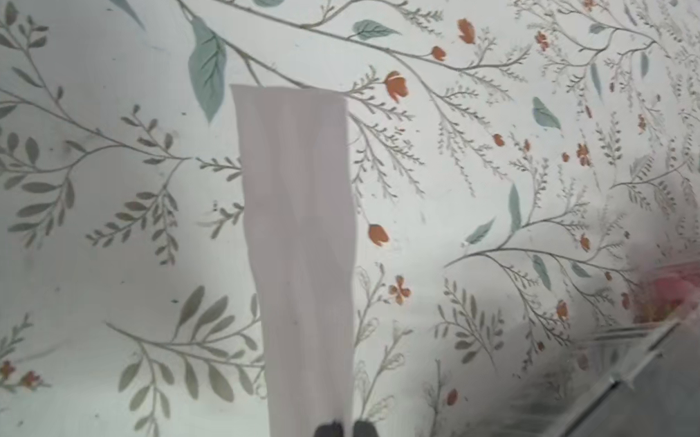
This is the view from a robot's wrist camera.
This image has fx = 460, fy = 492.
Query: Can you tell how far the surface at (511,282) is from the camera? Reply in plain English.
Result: The distance between the camera and the surface at (511,282) comes out to 25.3 centimeters.
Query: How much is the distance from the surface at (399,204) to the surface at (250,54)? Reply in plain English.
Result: The direct distance between the surface at (399,204) and the surface at (250,54) works out to 9.1 centimeters.
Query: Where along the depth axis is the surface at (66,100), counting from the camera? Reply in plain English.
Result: From the lens, the surface at (66,100) is about 15.0 centimeters away.
